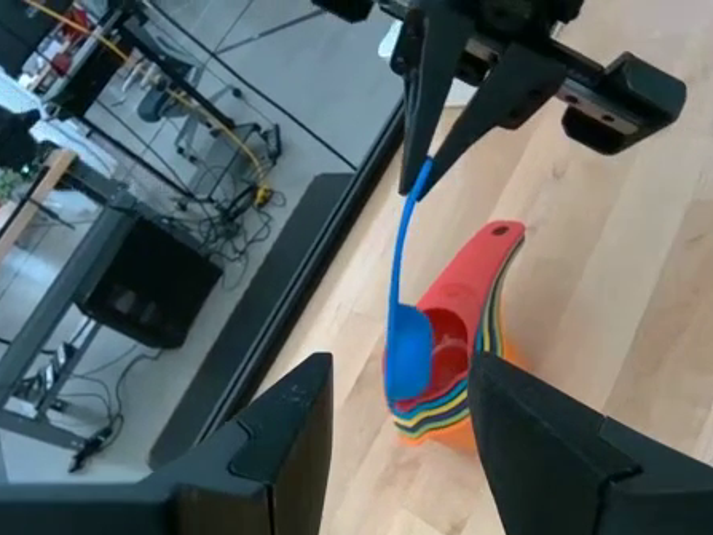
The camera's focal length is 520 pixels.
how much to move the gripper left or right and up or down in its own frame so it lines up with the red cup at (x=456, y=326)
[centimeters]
Right: 4.7 centimeters, down: 6.6 centimeters.

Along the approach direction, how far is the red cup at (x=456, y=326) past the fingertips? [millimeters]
Around 179 millimeters.

